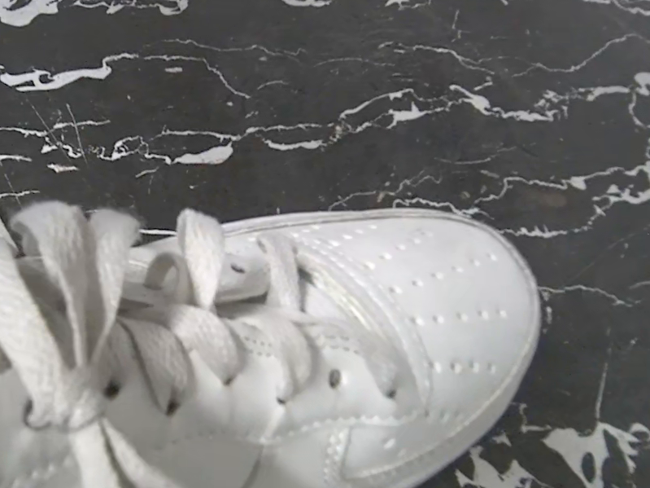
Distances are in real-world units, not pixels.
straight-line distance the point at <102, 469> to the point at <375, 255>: 10.0 cm
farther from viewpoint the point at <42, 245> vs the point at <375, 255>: The point at <375, 255>
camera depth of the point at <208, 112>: 26.1 cm
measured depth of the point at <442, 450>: 15.4 cm
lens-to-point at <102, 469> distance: 7.9 cm
